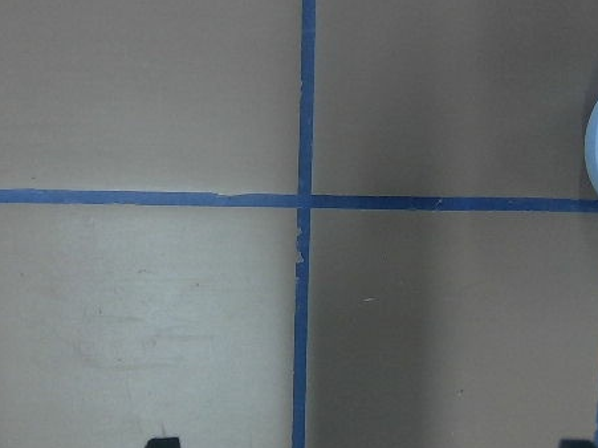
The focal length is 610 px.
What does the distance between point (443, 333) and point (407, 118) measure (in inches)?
6.52

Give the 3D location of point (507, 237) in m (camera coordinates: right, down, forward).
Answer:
(0.157, 0.011, 0.465)

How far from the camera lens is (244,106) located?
0.450 metres

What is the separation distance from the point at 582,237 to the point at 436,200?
0.379ft

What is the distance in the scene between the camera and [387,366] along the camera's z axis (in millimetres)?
474

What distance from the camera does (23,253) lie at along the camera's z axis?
0.459 metres

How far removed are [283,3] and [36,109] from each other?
193 millimetres

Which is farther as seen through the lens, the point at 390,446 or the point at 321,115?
the point at 390,446

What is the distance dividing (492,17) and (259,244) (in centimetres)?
23.4

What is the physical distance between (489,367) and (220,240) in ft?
0.758

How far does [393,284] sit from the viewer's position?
1.532 ft

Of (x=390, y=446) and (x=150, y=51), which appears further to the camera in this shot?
(x=390, y=446)

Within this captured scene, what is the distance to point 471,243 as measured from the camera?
0.464 meters

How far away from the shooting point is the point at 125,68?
1.464ft

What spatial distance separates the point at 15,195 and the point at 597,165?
40.7cm

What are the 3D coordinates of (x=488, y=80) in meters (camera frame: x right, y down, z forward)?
(0.137, -0.104, 0.452)

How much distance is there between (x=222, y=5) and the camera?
443mm

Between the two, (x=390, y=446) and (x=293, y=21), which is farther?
(x=390, y=446)

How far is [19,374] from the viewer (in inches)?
18.48

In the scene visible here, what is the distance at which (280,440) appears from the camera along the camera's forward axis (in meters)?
0.479

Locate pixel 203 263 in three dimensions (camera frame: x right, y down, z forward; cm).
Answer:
(-7.2, 3.0, 46.2)
